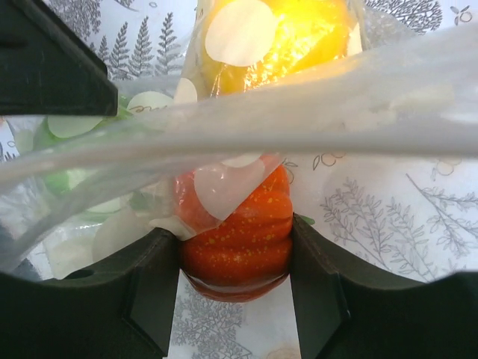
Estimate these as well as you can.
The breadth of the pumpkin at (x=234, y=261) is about 0.053 meters.
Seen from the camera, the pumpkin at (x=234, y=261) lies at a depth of 0.117 meters.
